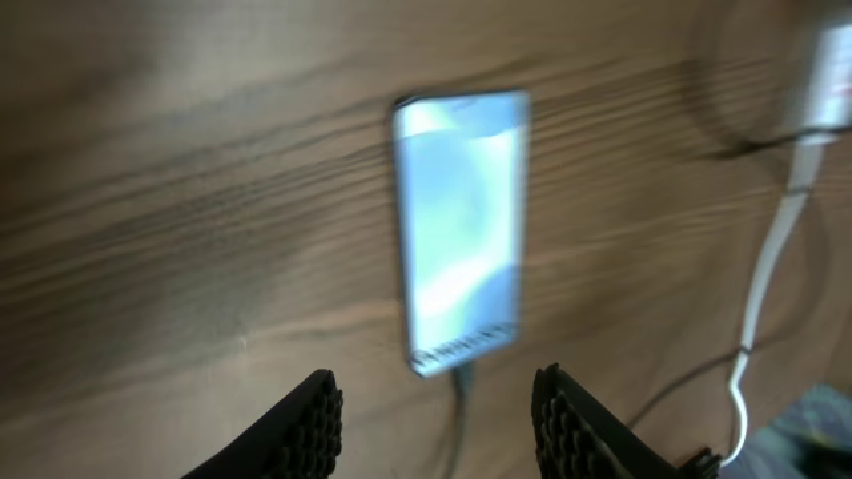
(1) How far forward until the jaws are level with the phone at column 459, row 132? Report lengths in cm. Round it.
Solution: 14 centimetres.
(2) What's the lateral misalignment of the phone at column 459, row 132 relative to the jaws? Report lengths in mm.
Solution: 16 millimetres right.
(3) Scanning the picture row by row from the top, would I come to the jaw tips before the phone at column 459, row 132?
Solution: No.
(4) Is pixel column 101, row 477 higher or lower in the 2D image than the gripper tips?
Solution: Lower.
